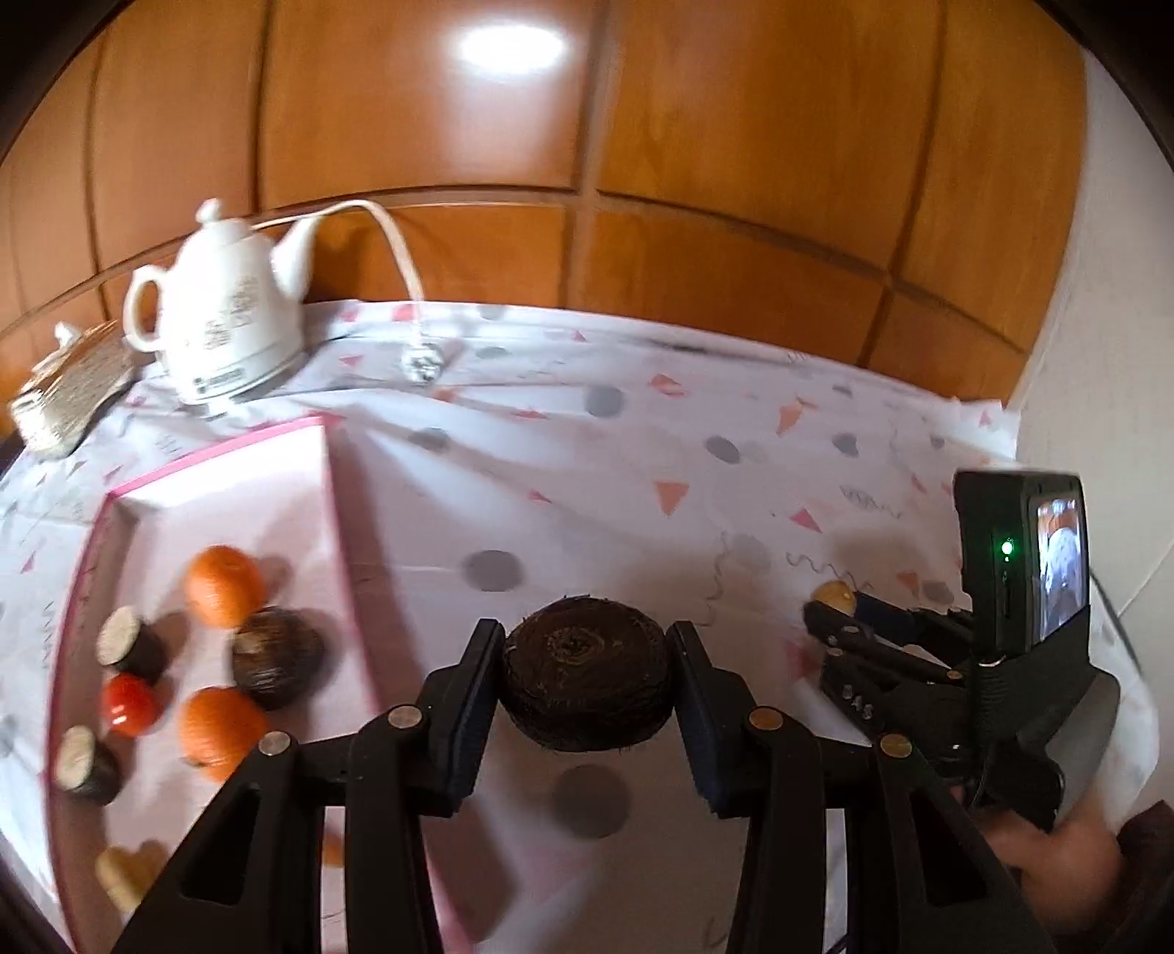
To fit around the dark wrinkled fruit @ (585, 667), the fingers should spread four centimetres.
Measured from the camera, the farther of the shallow pink-rimmed white tray and the dark wrinkled fruit @ (585, 667) is the shallow pink-rimmed white tray.
